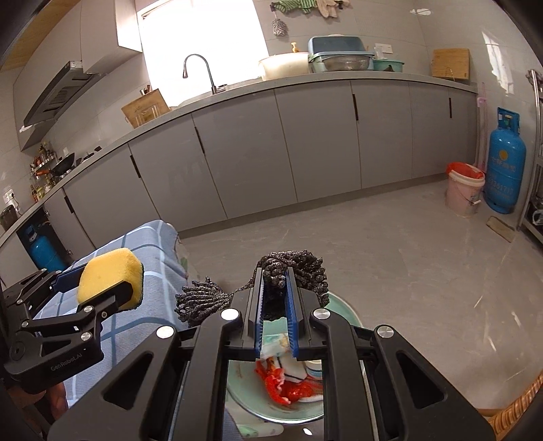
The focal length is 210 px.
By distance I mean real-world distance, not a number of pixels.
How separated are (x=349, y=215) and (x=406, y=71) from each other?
4.866 ft

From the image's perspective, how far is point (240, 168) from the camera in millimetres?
1076

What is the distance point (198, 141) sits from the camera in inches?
38.31

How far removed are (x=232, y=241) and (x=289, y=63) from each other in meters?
1.014

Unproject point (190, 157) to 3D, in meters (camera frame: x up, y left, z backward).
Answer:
(0.346, 0.428, -1.015)

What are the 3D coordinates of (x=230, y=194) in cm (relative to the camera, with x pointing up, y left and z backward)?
(15.9, 23.3, -115.3)

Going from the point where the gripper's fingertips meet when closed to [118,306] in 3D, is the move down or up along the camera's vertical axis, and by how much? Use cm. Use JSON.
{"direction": "down", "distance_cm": 2.6}

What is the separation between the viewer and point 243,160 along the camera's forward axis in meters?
1.052

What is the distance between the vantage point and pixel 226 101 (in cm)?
87.6

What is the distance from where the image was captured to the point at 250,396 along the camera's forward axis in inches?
9.28

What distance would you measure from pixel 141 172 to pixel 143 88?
84.4 centimetres

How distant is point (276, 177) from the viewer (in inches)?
44.03

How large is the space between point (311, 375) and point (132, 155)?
1277mm

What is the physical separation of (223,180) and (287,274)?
3.461 feet

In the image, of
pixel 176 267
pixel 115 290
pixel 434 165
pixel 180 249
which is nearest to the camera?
pixel 115 290

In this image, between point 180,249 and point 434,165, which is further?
point 434,165

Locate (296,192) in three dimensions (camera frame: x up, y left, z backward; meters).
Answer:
(0.173, -0.141, -1.176)

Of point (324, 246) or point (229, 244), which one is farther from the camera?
point (229, 244)

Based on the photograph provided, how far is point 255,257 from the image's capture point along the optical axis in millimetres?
1036

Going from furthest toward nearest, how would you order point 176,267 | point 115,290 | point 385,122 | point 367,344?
point 385,122 → point 176,267 → point 115,290 → point 367,344

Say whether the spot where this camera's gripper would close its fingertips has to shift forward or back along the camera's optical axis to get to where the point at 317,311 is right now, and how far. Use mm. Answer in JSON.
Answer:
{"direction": "back", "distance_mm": 53}

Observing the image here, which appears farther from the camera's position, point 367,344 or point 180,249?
point 180,249

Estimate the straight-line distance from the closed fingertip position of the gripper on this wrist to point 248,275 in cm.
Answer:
84.4

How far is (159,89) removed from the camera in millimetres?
1109

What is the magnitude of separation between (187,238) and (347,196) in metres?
1.056

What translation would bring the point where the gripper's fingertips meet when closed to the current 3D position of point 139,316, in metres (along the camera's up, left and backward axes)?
(-0.091, 0.180, -0.093)

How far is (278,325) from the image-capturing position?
0.365 meters
